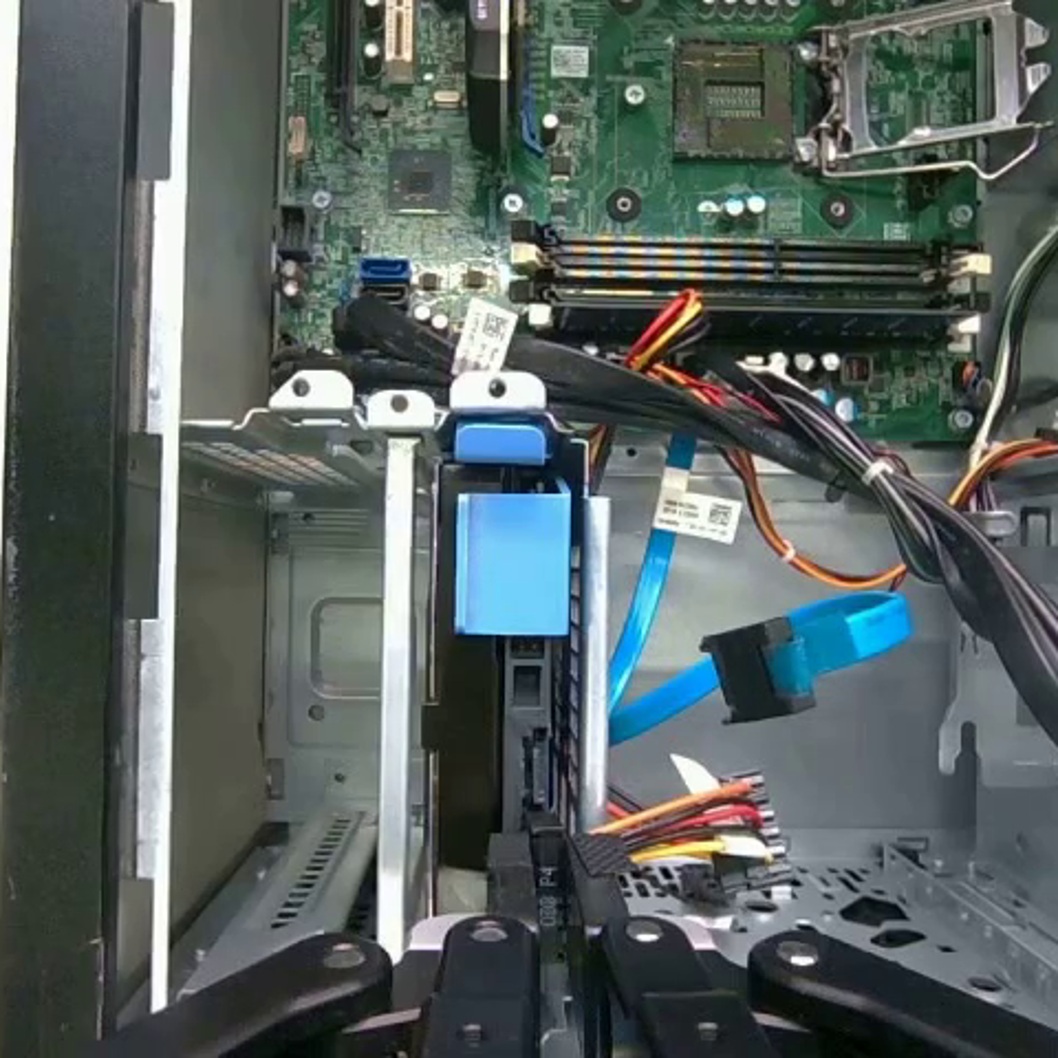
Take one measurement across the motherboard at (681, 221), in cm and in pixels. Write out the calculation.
Actual span ≈ 24.2 cm
Endpoints: (281, 221), (977, 221)
Span in the image = 977 - 281 = 696 px
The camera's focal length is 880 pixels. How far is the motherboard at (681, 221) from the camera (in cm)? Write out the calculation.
Distance from the camera = focal length * actual span / span in the image = 880 * 24.2 / 696 = 30.6 cm
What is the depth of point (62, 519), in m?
0.144
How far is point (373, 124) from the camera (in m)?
0.305
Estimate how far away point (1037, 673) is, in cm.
19.8
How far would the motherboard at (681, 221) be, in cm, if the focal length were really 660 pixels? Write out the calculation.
Distance from the camera = focal length * actual span / span in the image = 660 * 24.2 / 696 = 22.9 cm
